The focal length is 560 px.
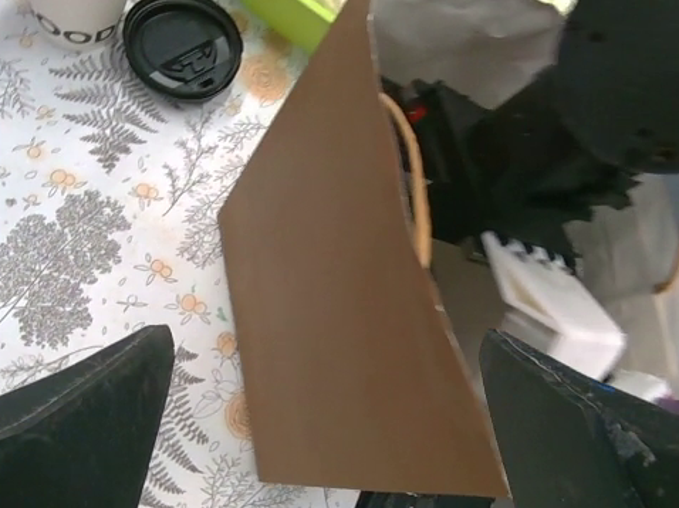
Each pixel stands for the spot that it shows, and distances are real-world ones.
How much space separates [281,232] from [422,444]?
15.6 centimetres

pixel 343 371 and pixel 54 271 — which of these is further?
pixel 54 271

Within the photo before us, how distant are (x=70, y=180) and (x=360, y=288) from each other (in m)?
0.279

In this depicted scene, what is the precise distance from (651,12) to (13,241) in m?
0.395

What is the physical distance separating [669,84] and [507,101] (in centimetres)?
9.9

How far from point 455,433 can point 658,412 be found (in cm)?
10.6

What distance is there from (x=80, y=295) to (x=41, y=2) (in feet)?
0.665

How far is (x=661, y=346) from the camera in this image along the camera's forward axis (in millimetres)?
247

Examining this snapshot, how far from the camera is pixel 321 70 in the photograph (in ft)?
0.857

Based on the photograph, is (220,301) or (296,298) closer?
(296,298)

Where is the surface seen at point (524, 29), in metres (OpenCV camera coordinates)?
(0.092, -0.112, 0.281)

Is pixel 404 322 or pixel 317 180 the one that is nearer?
pixel 404 322

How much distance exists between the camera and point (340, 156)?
249 mm

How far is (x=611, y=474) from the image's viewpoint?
0.081 m

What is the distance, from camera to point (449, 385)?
0.618 ft

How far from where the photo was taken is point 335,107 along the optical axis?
0.822 ft

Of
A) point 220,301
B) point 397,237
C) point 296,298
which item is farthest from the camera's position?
point 220,301

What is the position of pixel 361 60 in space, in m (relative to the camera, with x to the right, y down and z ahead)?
(0.009, -0.078, 0.227)

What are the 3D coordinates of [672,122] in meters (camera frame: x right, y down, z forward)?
(0.084, -0.033, 0.142)

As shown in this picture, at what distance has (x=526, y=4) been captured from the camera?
275 millimetres

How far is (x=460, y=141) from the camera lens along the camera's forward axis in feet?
0.792

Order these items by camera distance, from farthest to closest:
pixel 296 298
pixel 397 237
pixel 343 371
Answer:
pixel 296 298 → pixel 343 371 → pixel 397 237

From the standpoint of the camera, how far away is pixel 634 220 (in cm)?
26.1
